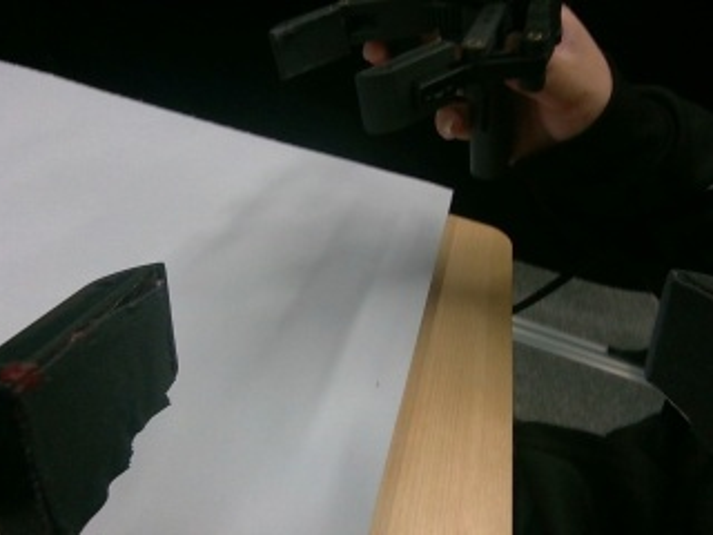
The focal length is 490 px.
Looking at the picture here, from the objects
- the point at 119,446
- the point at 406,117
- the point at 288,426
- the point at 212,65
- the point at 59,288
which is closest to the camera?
the point at 119,446

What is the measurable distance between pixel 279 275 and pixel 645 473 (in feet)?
0.78

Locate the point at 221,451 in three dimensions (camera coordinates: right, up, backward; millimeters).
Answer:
(-61, -83, -219)

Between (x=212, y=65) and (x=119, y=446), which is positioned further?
(x=212, y=65)

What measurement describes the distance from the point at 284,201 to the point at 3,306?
0.20 meters

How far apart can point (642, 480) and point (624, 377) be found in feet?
3.74

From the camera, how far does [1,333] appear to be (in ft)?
0.81

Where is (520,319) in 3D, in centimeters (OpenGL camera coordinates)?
(45.4, -14.5, -133.0)

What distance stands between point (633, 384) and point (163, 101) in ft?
4.26

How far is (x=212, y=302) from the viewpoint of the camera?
293mm

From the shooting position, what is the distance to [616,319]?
1.41m

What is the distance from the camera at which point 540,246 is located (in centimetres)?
127.6

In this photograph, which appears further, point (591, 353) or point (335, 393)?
point (591, 353)

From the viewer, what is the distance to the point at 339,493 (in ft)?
0.70

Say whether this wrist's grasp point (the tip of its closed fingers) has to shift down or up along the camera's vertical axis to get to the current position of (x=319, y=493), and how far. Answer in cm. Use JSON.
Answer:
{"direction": "down", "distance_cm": 9.2}

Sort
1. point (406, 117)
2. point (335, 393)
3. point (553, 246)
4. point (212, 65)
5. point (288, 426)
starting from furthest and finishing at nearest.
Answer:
point (553, 246) → point (212, 65) → point (335, 393) → point (288, 426) → point (406, 117)

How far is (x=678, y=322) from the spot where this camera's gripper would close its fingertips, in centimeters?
5.4

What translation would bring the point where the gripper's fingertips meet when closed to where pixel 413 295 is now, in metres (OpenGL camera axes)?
(0.027, -0.012, -0.219)

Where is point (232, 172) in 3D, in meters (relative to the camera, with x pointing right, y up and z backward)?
(-0.108, 0.083, -0.424)

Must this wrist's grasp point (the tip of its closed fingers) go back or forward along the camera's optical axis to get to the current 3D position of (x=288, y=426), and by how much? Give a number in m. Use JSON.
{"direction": "forward", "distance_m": 0.122}

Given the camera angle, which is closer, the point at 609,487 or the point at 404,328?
the point at 609,487

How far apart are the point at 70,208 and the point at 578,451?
1.191 ft

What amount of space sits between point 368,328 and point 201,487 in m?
0.13

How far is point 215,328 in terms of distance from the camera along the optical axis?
0.910 ft

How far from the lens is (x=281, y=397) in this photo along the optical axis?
24.8 cm

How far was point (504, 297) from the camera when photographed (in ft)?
1.27

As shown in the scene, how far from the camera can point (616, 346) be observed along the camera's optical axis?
1313mm
